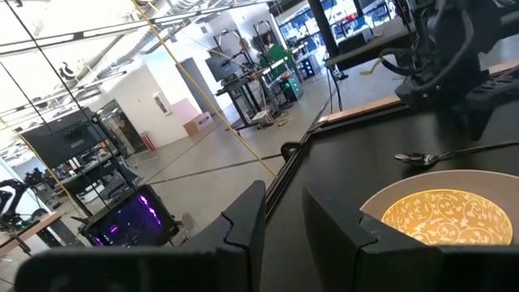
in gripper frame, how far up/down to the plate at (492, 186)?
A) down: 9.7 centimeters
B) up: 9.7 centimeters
A

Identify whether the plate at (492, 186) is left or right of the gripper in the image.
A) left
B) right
B

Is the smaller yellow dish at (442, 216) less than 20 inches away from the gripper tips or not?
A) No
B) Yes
B

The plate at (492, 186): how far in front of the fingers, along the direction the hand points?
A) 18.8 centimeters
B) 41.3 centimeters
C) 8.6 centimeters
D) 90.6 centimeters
A

